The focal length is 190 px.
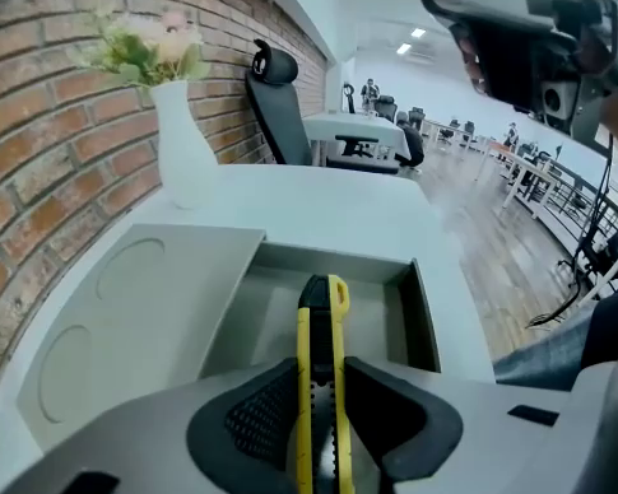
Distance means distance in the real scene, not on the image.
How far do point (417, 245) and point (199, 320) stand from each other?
0.806 feet

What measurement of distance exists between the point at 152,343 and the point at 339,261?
5.89 inches

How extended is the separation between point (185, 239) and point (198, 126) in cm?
50.1

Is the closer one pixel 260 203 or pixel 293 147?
pixel 260 203

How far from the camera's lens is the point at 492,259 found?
4.053 ft

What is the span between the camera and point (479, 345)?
0.367 ft

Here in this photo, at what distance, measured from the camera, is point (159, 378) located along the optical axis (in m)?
0.074

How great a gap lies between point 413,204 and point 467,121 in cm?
569.5

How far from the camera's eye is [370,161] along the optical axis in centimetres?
59.8

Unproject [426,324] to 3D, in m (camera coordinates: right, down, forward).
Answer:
(0.080, 0.052, 0.112)

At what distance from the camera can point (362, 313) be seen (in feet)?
0.487

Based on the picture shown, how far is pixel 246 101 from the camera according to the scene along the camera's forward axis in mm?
665

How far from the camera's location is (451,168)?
3.028 meters

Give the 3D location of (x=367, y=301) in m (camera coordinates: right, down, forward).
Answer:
(0.051, 0.047, 0.157)

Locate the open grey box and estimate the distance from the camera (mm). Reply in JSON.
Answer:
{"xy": [412, 315], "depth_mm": 133}

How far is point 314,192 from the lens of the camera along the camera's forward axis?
33.6cm

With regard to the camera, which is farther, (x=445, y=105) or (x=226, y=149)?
(x=445, y=105)

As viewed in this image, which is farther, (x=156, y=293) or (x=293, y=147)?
(x=293, y=147)
